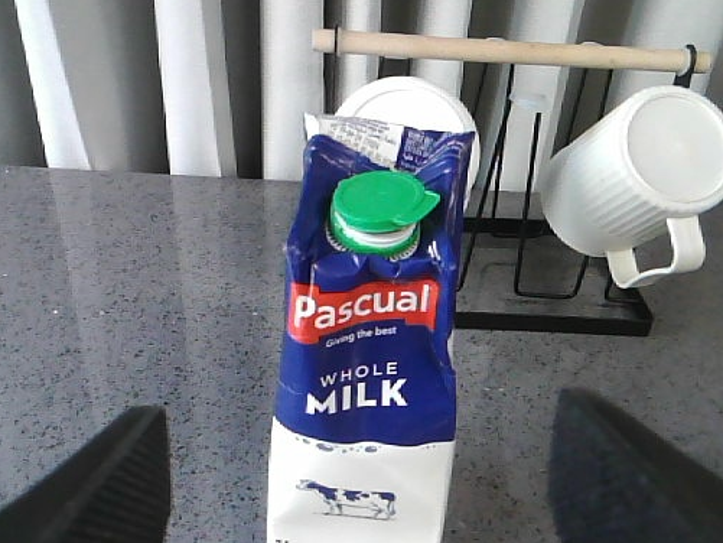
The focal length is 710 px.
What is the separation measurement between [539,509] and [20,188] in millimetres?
476

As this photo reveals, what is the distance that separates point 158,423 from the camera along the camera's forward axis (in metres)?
0.101

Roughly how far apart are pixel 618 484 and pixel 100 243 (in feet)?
1.647

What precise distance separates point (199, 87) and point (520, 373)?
0.344 metres

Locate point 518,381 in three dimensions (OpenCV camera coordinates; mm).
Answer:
(97, 68, 434)

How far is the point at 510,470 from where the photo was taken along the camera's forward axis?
0.380m

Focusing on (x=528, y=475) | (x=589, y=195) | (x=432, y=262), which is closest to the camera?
(x=432, y=262)

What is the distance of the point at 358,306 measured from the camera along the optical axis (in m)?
0.228

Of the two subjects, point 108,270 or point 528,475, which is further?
point 108,270

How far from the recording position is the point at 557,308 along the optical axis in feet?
1.615

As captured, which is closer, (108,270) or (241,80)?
(108,270)

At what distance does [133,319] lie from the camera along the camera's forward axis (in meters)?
0.464

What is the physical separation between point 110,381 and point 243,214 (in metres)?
0.201

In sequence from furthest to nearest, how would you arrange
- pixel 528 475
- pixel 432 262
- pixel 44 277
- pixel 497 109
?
pixel 497 109, pixel 44 277, pixel 528 475, pixel 432 262

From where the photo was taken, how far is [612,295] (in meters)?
0.503

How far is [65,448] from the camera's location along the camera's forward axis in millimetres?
377

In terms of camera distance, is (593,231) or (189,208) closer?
(593,231)

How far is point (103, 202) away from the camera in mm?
580

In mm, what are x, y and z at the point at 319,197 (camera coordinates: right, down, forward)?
(-14, -25, 233)

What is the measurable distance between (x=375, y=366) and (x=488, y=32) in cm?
42.4

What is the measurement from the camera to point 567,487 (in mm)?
103

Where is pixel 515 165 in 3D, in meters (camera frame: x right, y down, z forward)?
(0.133, -0.091, 0.606)

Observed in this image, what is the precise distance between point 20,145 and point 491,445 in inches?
19.52
